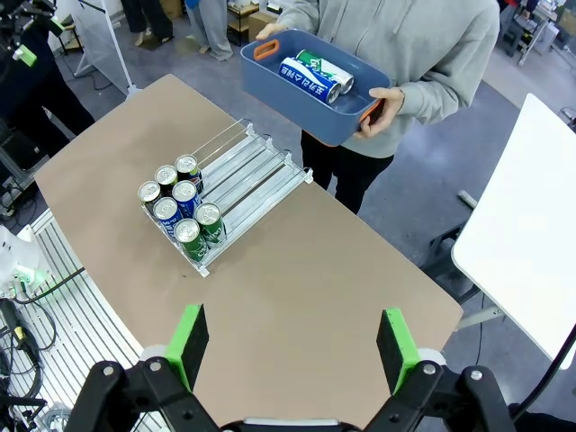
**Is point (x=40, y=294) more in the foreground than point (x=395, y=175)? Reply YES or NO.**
YES

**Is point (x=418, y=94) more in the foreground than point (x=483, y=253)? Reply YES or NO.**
YES

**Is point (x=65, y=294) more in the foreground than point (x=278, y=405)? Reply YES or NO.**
NO

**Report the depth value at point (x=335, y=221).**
31.7 inches

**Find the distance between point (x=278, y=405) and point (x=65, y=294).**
27.2 inches

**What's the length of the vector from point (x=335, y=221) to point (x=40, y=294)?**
34.4 inches

